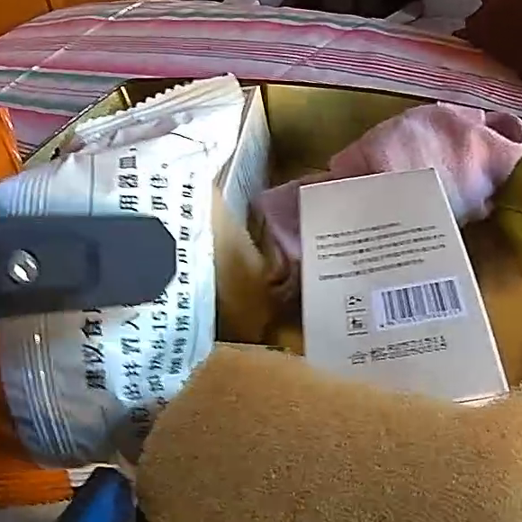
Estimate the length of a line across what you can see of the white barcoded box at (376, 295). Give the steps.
True span ≈ 5.0 cm
Endpoints: (302, 310), (475, 276)
Span in pixels = √((475 − 302)² + (310 − 276)²) = 176 px
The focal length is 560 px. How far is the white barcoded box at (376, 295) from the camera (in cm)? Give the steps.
Distance = focal length × true span ÷ span in pixels = 560 × 5.0 ÷ 176 = 15.9 cm
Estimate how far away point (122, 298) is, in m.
0.104
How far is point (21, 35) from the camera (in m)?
0.607
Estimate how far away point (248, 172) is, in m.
0.233
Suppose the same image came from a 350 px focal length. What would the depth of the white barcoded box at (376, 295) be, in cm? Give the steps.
Distance = focal length × true span ÷ span in pixels = 350 × 5.0 ÷ 176 = 9.9 cm
